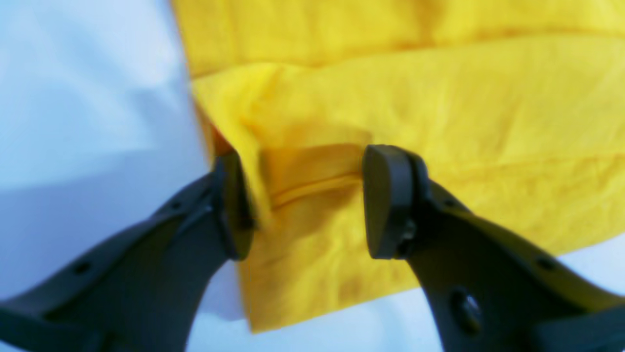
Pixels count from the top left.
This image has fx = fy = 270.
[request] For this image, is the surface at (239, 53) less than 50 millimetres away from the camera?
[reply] no
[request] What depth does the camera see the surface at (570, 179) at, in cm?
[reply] about 14.3 centimetres
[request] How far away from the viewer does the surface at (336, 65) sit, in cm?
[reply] about 11.6 centimetres
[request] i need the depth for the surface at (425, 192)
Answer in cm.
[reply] about 8.3 centimetres
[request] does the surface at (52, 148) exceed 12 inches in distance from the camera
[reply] no
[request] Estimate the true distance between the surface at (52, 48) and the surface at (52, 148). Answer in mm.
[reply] about 45 millimetres
